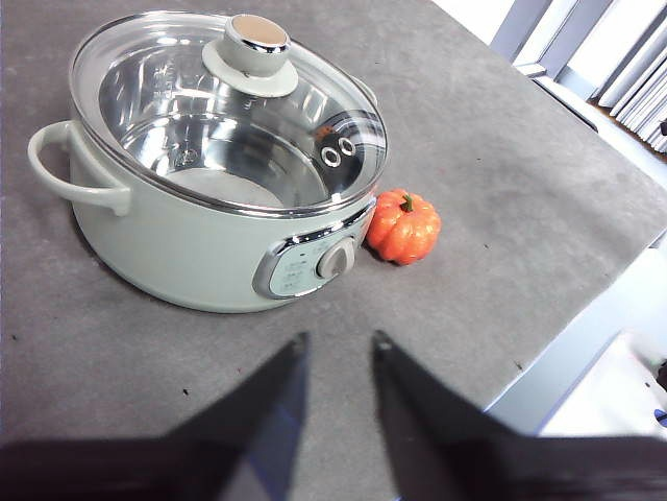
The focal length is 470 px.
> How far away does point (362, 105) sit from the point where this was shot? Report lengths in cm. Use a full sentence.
In this image, the depth of point (362, 105) is roughly 44.1cm.
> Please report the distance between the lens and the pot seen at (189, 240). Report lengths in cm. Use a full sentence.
From the viewpoint of this photo, the pot seen at (189, 240) is 31.7cm away.
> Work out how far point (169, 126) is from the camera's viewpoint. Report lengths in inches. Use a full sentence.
From where the picture was taken, point (169, 126) is about 17.6in away.
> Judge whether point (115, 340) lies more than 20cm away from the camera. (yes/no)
Yes.
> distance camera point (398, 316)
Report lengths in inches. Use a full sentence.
From the lens, point (398, 316) is about 18.3in away.
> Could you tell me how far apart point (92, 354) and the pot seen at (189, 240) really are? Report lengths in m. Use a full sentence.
The pot seen at (189, 240) lies at a distance from point (92, 354) of about 0.123m.
